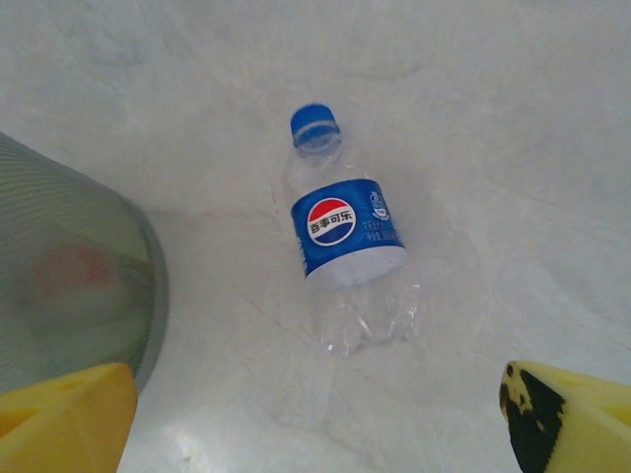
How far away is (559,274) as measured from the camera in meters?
0.219

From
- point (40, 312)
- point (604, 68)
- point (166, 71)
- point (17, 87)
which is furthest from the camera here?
point (17, 87)

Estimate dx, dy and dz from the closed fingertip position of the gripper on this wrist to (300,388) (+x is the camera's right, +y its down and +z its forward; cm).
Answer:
(-0.8, 6.0, 15.2)

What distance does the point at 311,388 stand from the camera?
0.243 meters

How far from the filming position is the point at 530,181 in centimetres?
23.3

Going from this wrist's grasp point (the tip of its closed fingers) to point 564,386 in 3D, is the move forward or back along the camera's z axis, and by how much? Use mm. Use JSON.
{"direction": "back", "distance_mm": 18}

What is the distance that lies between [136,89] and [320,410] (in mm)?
303

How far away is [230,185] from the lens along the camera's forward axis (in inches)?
11.44

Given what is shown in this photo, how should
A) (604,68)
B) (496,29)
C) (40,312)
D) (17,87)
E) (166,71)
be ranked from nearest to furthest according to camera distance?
(40,312)
(604,68)
(496,29)
(166,71)
(17,87)

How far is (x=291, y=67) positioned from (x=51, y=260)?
21.2 centimetres

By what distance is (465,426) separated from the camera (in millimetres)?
215

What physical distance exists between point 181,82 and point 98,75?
9.5 cm

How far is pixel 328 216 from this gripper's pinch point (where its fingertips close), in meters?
0.120

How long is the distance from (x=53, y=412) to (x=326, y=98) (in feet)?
0.856

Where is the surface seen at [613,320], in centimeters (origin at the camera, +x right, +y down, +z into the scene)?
(16.3, 4.5, 20.7)

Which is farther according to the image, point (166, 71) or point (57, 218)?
point (166, 71)

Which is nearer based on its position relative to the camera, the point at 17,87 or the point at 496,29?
the point at 496,29

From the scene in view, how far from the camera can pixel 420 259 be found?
9.51 inches

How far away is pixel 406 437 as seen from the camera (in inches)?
8.75

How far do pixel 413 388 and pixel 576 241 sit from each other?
126 mm

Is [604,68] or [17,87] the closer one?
[604,68]

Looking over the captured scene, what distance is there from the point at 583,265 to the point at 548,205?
39mm

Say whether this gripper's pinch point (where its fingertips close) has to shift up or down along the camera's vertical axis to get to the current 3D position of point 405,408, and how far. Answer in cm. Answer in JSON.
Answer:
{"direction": "down", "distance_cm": 6.5}

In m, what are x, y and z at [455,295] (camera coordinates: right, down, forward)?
(0.086, 0.034, 0.232)

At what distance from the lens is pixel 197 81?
0.321 meters

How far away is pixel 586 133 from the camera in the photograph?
0.757 ft

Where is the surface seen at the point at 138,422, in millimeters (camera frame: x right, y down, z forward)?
(-121, 129, 269)
